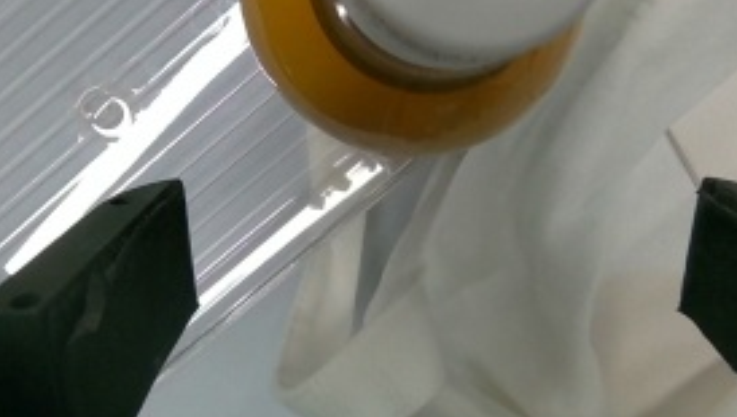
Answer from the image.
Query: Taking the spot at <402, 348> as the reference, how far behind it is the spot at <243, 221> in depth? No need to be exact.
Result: 9 centimetres
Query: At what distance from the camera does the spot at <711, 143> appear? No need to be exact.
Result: 24 centimetres
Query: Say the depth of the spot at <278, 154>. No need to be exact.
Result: 23 centimetres
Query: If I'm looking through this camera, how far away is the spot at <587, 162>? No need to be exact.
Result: 17 centimetres
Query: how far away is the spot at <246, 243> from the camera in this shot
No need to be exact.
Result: 24 centimetres
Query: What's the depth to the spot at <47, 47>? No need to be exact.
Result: 21 centimetres
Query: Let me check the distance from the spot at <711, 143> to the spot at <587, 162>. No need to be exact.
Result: 10 centimetres
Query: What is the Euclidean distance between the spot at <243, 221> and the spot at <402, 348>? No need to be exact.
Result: 11 centimetres
